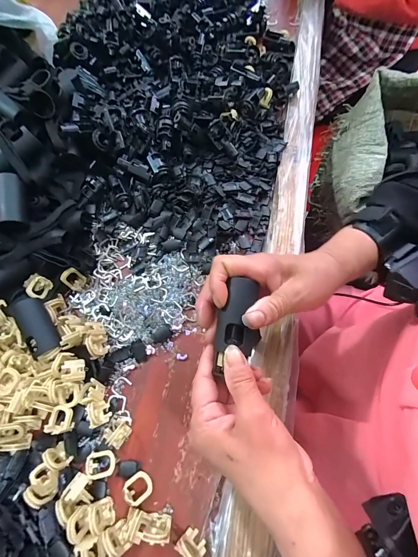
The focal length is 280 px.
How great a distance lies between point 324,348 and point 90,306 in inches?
11.69

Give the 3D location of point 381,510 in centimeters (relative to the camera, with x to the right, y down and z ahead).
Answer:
(11.3, 15.2, 18.5)

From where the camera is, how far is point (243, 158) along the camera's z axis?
399mm

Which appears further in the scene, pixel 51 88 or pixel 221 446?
pixel 51 88

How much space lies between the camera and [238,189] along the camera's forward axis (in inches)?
14.98

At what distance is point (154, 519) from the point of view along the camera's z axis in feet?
0.821

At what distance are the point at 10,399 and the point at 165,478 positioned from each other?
0.172 m

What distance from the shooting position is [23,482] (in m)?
0.265

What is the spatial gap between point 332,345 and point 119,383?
0.849ft

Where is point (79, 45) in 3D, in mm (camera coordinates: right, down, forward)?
(-217, -390, 472)

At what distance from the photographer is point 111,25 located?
50.1cm

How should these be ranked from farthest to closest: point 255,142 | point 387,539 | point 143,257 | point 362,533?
point 255,142 > point 143,257 > point 362,533 > point 387,539

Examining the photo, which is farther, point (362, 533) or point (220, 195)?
point (220, 195)

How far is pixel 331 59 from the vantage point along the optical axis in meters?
0.603

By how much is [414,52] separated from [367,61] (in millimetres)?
83

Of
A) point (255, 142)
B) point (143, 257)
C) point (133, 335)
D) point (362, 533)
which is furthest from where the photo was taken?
point (255, 142)

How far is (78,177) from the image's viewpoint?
39.5cm

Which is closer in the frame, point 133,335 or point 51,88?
point 133,335

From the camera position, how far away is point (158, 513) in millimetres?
254

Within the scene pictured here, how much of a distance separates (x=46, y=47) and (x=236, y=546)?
0.705 m

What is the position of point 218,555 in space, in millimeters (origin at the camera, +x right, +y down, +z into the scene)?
(8, 225, 229)

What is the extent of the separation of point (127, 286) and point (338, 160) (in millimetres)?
359

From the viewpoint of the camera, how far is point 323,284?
224 mm
